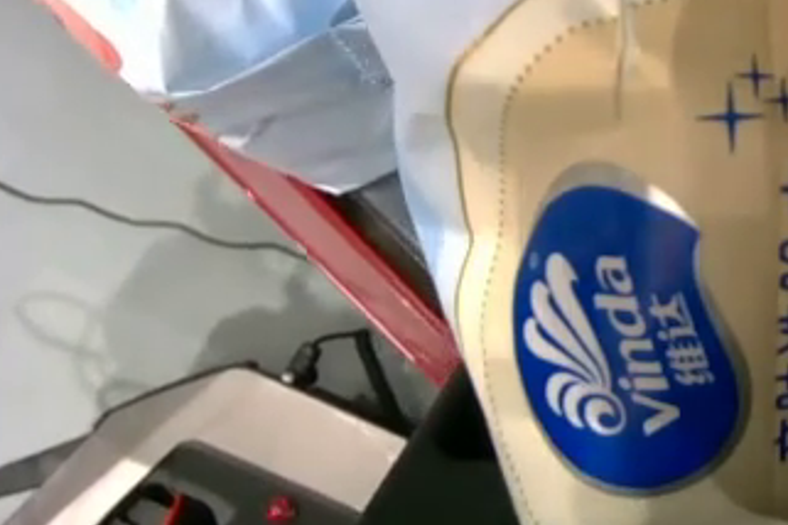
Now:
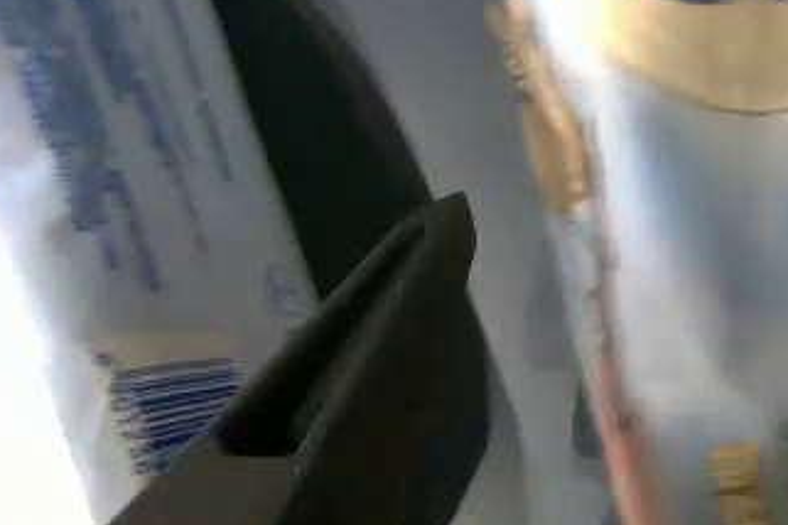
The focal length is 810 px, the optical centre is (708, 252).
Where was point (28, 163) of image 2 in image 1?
out of view
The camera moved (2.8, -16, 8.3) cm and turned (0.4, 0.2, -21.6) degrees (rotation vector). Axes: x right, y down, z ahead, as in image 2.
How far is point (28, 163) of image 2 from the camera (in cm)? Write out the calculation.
Same point in image 1: out of view, so can't triangulate
Depth ≈ 10.5 cm
